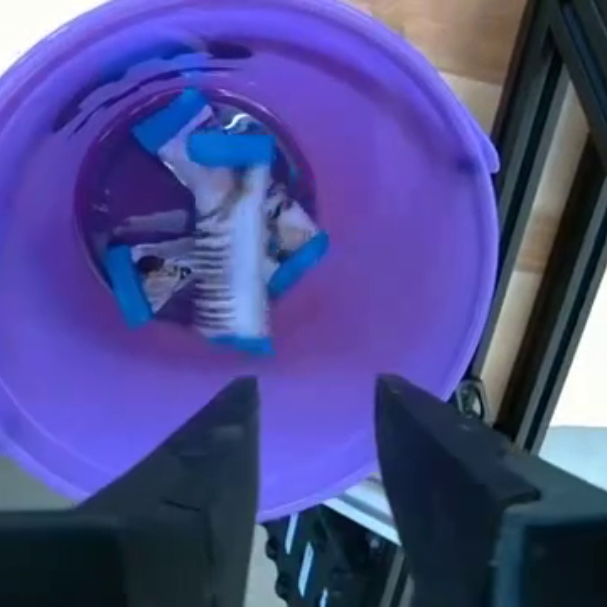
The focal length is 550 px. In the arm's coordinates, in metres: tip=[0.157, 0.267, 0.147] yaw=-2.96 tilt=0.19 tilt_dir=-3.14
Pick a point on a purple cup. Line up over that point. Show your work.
Purple cup: at (29, 405)
Spot straight below the gripper: (241, 233)
Gap right in the image: about -0.071 m
Gap up in the image: about -0.027 m
Image right, in the arm's axes = (cos(yaw), sin(yaw)) = (cos(-2.96), sin(-2.96)) = (-0.984, -0.181)
Image up, in the arm's axes = (-sin(yaw), cos(yaw)) = (0.181, -0.984)
Move = gap right * image right + gap up * image up = -0.071 * (-0.984, -0.181) + (-0.027) * (0.181, -0.984) = (0.065, 0.039) m
New position = tip + move = (0.157, 0.267) + (0.065, 0.039) = (0.222, 0.306) m
Length of the move = sqrt(0.065^2 + 0.039^2) = 0.076 m
Lined up already (within 0.02 m)? 0.076 >= 0.02, so no
